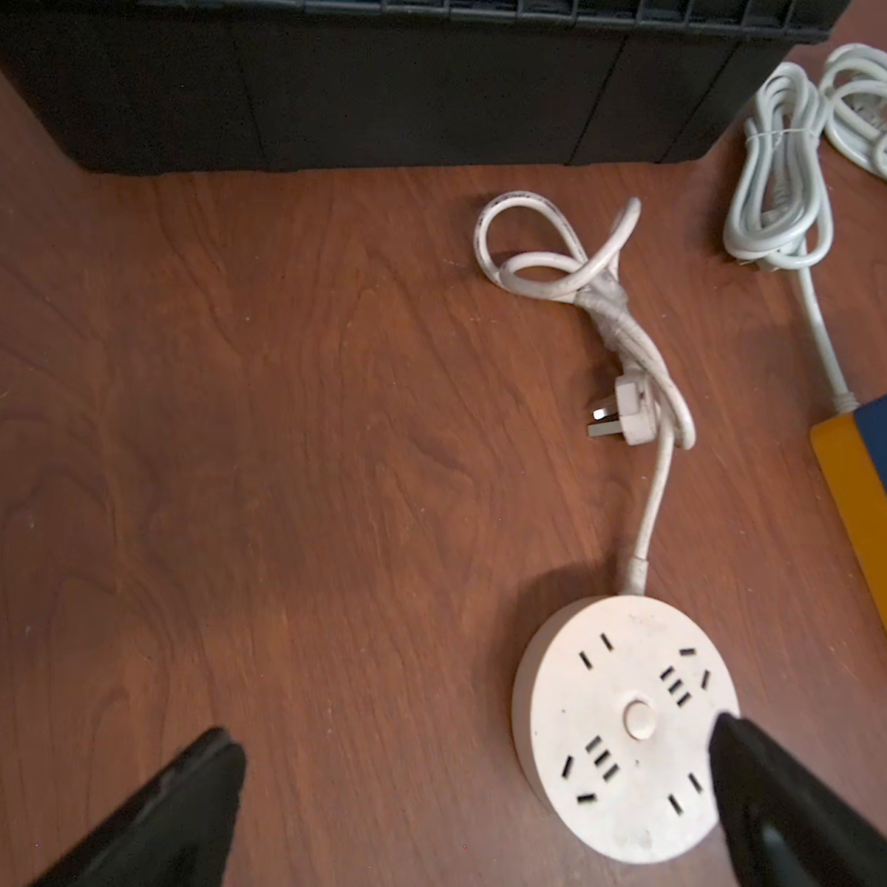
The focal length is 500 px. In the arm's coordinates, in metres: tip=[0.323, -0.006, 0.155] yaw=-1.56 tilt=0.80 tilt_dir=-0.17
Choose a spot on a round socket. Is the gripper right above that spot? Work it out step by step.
Round socket: pixel (624, 730)
Where the gripper would land: (425, 668)
Error right in the picture ≈ 0.085 m
Error up in the picture ≈ -0.023 m
Picture right, in the arm's axes = (cos(yaw), sin(yaw)) = (cos(-1.56), sin(-1.56)) = (0.011, -1.000)
Picture up, in the arm's axes = (-sin(yaw), cos(yaw)) = (1.000, 0.011)
Move = error right × picture right + error up × picture up = 0.085 × (0.011, -1.000) + (-0.023) × (1.000, 0.011) = (-0.022, -0.085) m
Target = tip + move = (0.323, -0.006) + (-0.022, -0.085) = (0.301, -0.091) m
Distance to move = √((-0.022)² + (-0.085)²) = 0.088 m
Lined up (within 0.02 m)? 0.088 ≥ 0.02, so no
